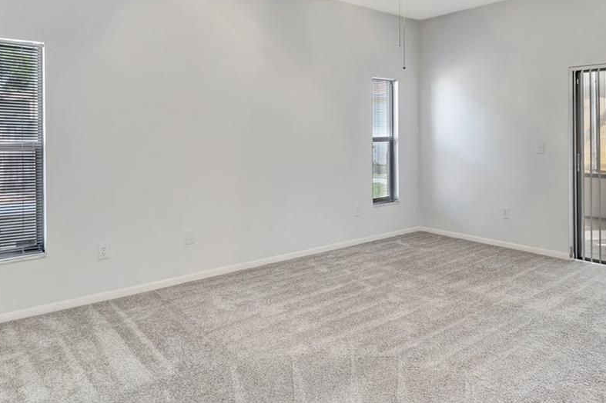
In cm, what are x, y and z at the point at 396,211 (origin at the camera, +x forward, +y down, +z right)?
(630, 10, 116)

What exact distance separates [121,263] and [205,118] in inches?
54.0

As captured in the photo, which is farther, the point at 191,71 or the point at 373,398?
the point at 191,71

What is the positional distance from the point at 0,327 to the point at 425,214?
14.6 feet

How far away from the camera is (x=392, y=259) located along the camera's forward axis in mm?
5240

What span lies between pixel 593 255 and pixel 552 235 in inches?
16.5

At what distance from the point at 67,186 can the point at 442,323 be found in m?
2.89

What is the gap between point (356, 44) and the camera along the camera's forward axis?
18.6 feet

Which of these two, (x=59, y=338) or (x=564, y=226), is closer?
(x=59, y=338)

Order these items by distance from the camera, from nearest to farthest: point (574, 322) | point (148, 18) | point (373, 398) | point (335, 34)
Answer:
point (373, 398), point (574, 322), point (148, 18), point (335, 34)

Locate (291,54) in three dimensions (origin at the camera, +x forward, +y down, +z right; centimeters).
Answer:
(518, -150, -10)

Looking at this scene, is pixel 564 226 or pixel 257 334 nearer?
pixel 257 334

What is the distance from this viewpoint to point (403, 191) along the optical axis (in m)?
6.36

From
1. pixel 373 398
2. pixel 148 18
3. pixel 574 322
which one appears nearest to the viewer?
pixel 373 398

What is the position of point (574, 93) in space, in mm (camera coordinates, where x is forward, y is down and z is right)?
(4752, -1067, 2705)

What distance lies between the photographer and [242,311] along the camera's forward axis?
398 centimetres

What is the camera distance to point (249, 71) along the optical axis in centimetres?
492

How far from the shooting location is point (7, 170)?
395 cm

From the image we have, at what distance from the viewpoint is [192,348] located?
11.2 feet

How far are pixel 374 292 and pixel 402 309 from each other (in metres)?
0.44

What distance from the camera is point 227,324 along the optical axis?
3.75 meters

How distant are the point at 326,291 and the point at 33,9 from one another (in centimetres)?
304

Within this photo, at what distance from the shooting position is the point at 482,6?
5433 mm
